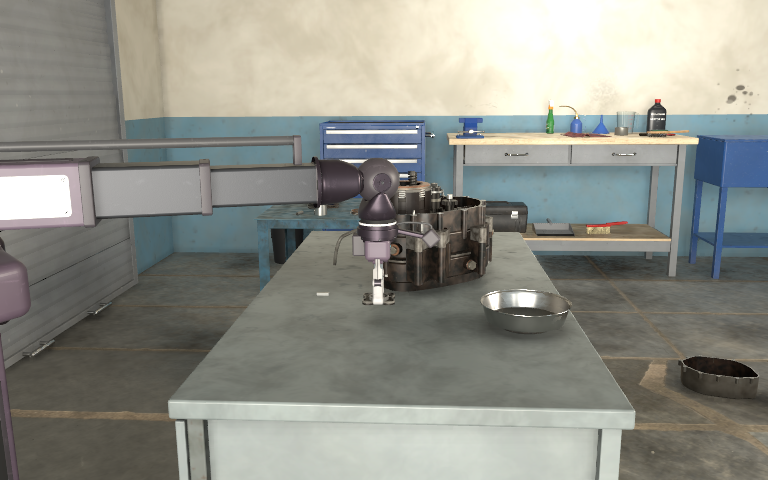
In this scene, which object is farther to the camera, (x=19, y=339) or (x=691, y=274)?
(x=691, y=274)

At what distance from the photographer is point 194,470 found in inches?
36.04

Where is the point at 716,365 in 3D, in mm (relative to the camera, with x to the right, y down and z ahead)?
(1357, 512, 2808)

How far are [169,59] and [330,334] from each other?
426.5 centimetres

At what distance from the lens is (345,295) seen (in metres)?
1.335

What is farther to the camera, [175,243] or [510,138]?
[175,243]

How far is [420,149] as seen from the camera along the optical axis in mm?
4425

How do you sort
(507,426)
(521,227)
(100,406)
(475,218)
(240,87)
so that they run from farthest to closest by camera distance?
(240,87) → (521,227) → (100,406) → (475,218) → (507,426)

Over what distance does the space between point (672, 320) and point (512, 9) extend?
2.348 m

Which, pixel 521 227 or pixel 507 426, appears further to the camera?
pixel 521 227

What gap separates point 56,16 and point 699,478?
348.0 centimetres

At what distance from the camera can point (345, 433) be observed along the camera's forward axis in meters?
0.903

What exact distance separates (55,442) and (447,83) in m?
3.400

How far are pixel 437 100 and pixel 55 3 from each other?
244.7 cm

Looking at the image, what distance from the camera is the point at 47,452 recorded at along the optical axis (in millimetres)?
2277

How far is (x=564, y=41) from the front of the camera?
467.8 cm

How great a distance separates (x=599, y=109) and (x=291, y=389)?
4312mm

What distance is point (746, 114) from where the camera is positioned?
4702 millimetres

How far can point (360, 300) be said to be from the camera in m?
1.302

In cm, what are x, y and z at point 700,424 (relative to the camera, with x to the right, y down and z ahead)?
(112.3, 65.4, 244.0)

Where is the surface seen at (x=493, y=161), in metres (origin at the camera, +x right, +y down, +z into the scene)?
(0.686, -0.492, 4.309)

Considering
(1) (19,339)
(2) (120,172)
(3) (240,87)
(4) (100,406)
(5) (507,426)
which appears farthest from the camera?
(3) (240,87)

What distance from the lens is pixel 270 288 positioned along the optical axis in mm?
1387
